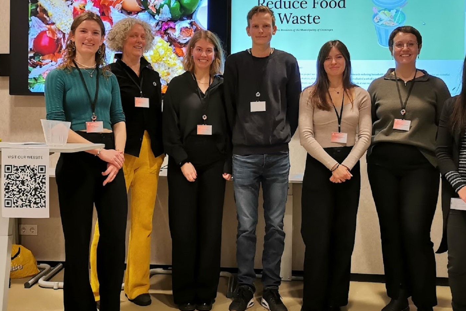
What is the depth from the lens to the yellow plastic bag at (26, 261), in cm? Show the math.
Edge pixels: (19, 244), (19, 278)
Real span across the view ≈ 25.9 cm
Span in the image = 278 − 244 = 34 px
Focal length ≈ 450 px
Distance = focal length × real span ÷ span in the image = 450 × 25.9 ÷ 34 = 342.8 cm
